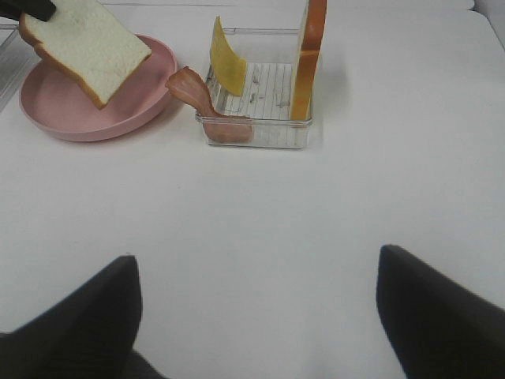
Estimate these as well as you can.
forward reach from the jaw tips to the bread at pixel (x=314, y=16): 32.9 cm
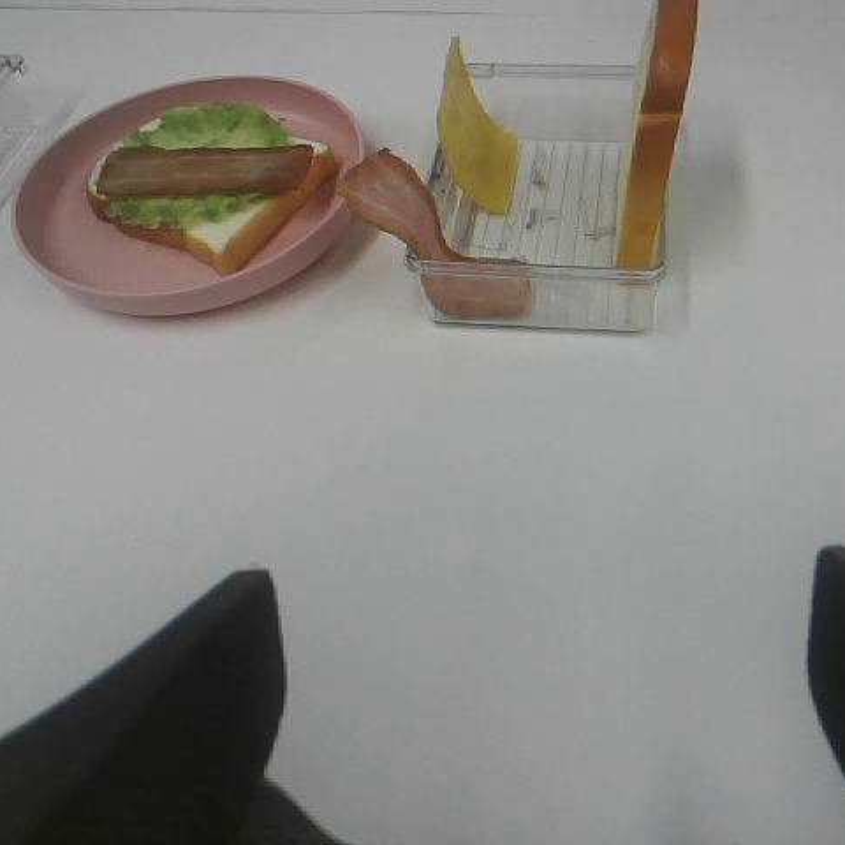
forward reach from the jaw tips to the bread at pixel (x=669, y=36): 32.9 cm
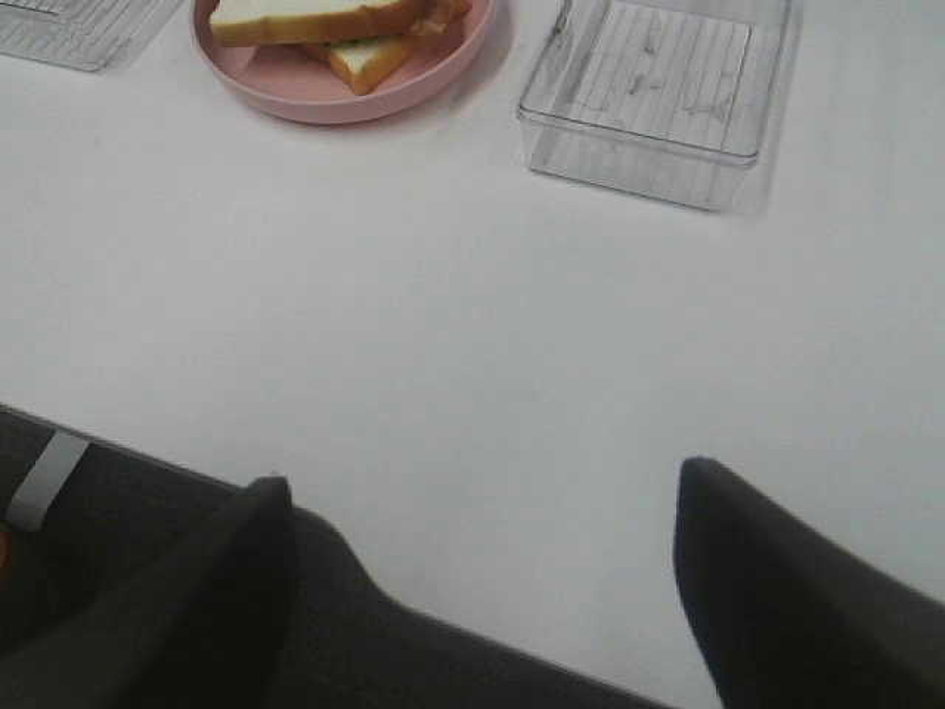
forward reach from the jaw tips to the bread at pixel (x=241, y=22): 39.3 cm
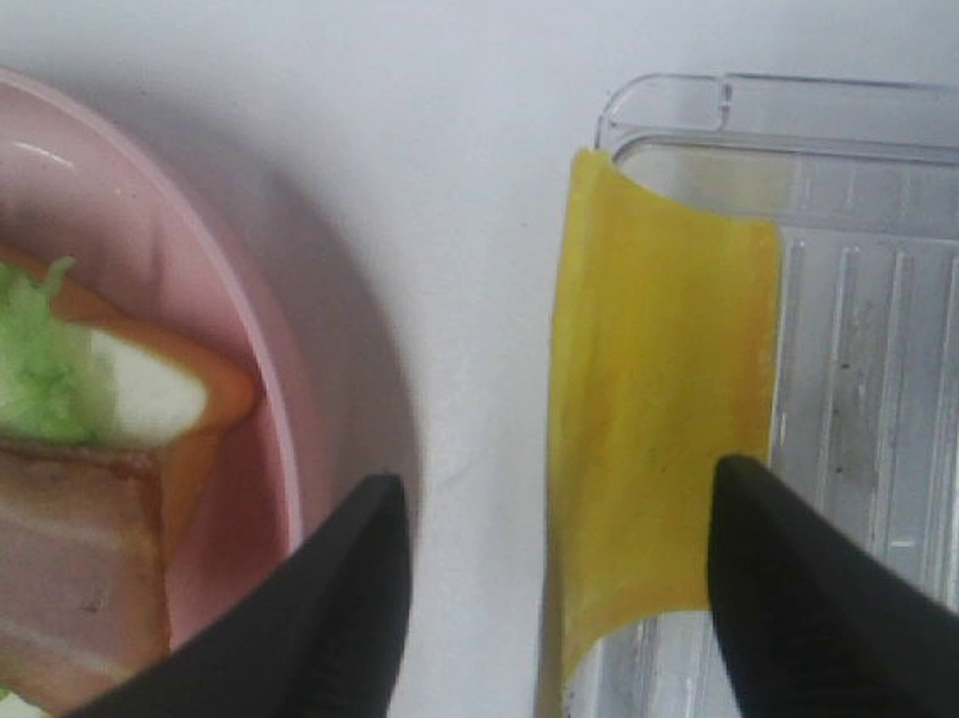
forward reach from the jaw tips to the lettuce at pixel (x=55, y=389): 5.7 cm
